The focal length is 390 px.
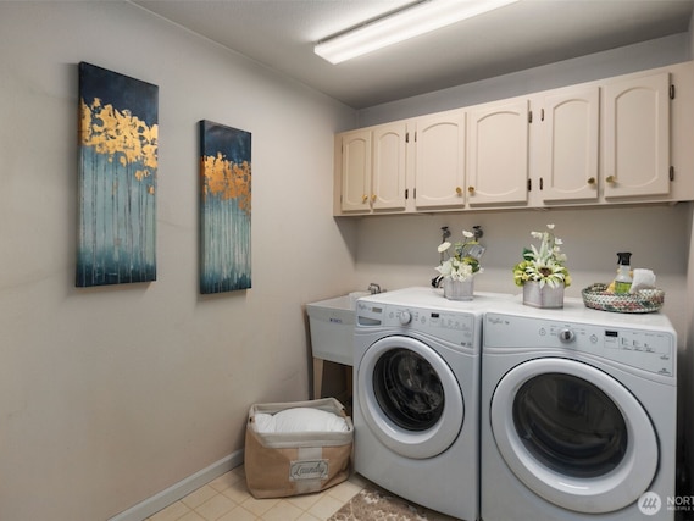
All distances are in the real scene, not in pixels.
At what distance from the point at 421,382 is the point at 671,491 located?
1019mm

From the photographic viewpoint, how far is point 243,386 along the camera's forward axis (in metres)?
2.29

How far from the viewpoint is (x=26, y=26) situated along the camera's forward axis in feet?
4.90

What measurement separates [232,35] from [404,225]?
1625 mm

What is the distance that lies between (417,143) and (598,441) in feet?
6.01

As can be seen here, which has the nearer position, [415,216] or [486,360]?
[486,360]

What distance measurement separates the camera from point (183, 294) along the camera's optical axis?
6.58 feet

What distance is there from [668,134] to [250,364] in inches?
95.6

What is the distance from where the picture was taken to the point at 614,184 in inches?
74.1

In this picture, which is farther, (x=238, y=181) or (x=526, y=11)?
(x=238, y=181)

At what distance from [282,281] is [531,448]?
1637 mm

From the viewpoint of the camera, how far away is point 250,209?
2272 millimetres

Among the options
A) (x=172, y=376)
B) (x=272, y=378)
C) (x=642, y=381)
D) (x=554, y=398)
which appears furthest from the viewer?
(x=272, y=378)

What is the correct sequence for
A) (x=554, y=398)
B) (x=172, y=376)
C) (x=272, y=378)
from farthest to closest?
(x=272, y=378)
(x=172, y=376)
(x=554, y=398)

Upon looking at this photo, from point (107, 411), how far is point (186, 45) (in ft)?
5.80

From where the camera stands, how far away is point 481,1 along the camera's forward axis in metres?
1.59

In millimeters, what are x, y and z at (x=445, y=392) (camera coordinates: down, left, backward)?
(594, -447, -1757)

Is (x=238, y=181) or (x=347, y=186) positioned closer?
(x=238, y=181)

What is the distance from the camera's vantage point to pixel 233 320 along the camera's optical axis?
2243 mm

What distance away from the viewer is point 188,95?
200cm

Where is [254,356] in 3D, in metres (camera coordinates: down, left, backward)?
(0.57, 0.55, -2.36)

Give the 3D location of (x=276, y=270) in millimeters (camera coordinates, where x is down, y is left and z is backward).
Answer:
(62, 444, -2493)

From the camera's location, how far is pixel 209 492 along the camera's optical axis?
6.70 ft
